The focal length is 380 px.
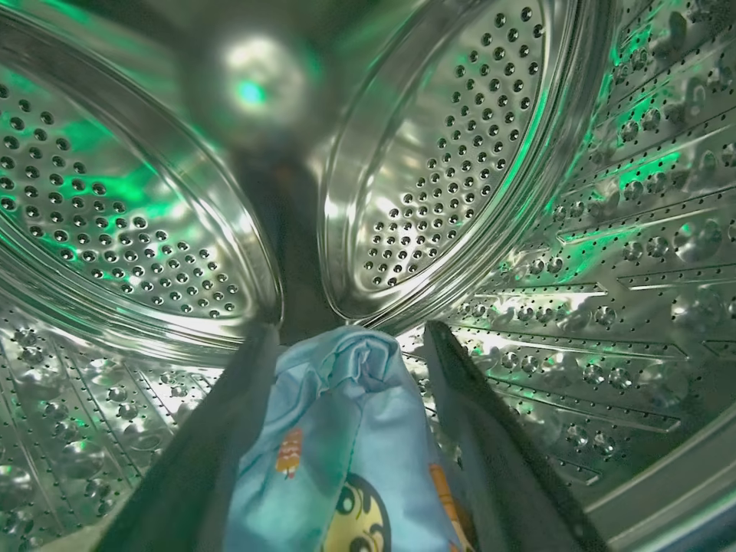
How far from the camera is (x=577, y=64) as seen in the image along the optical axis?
0.247 meters

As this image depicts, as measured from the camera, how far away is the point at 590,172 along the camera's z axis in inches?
10.54

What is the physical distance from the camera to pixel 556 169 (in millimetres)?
285

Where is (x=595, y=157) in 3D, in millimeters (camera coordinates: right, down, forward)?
(160, -84, 264)

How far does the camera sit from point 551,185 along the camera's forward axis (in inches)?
11.36

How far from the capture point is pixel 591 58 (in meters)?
0.243

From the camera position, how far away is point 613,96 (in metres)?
0.246

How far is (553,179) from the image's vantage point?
288 mm

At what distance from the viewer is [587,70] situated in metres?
0.248
